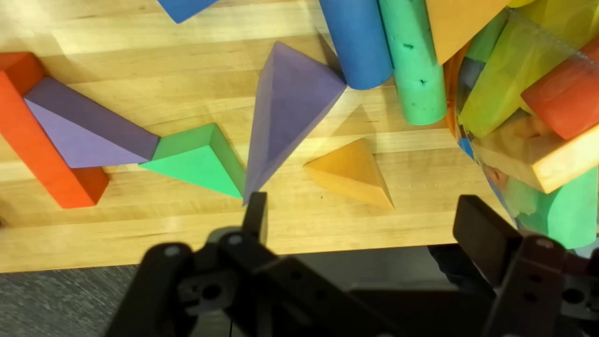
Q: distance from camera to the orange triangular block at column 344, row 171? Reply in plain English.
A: Estimated at 328 mm.
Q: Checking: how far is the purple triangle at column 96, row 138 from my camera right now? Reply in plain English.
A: About 291 mm from the camera.
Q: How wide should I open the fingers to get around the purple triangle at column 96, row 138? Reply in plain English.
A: Just about 59 mm.
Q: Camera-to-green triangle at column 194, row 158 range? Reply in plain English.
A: Roughly 309 mm from the viewpoint.
